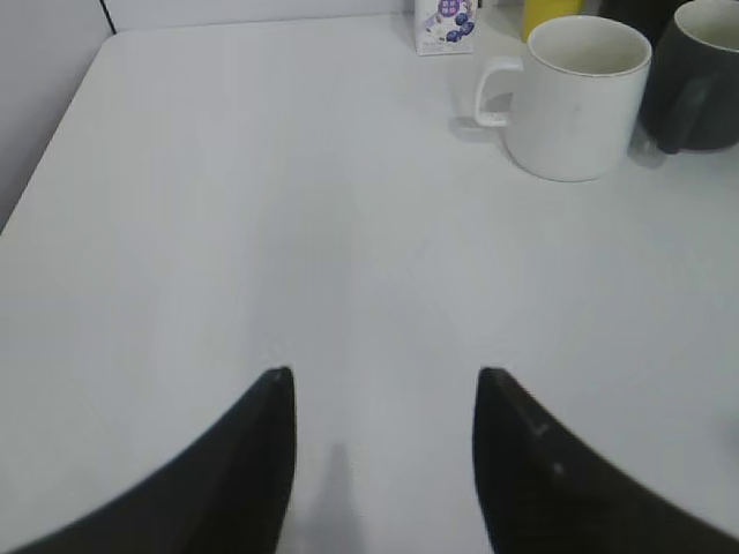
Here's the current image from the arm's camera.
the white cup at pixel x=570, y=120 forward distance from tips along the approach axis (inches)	11.6
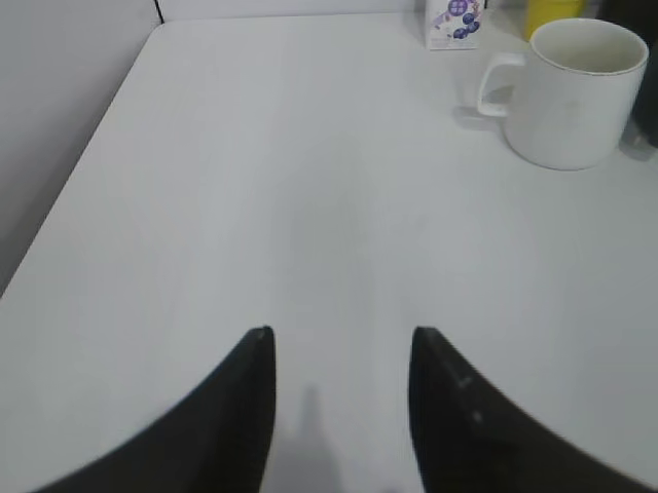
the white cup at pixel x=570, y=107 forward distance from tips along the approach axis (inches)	11.0
